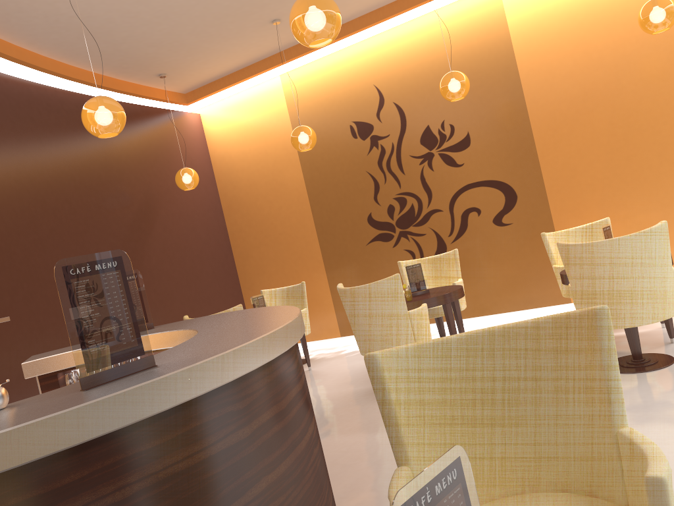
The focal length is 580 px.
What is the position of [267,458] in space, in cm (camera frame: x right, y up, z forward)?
(-25, -74, 210)

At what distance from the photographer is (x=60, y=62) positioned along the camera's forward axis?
635 centimetres

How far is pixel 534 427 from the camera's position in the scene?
6.03 ft

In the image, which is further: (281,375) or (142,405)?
(281,375)

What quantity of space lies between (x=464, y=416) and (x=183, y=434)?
887 mm

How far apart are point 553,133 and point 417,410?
5603mm

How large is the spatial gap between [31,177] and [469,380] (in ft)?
17.9

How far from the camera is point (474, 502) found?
3.01 feet

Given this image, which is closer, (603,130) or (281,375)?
(281,375)

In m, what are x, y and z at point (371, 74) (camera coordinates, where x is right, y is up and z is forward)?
(0.45, 2.30, 7.55)

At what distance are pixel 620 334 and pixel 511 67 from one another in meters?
3.28

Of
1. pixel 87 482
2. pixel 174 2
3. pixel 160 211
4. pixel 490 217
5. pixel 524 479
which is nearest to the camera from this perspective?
pixel 87 482

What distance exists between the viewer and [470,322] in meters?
7.44

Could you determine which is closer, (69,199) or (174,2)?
(174,2)

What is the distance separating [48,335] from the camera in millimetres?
5628

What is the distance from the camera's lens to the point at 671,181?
6150 mm

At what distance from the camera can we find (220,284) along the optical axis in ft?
28.0

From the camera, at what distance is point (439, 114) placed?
720cm

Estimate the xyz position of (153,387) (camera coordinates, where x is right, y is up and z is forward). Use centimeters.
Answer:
(-54, -39, 170)

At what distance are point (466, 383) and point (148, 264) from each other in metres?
6.12

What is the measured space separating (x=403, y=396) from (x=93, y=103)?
130 inches

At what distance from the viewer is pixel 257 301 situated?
6.82 meters

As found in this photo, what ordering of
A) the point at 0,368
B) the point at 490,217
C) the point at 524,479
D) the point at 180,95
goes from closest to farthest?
1. the point at 524,479
2. the point at 0,368
3. the point at 490,217
4. the point at 180,95
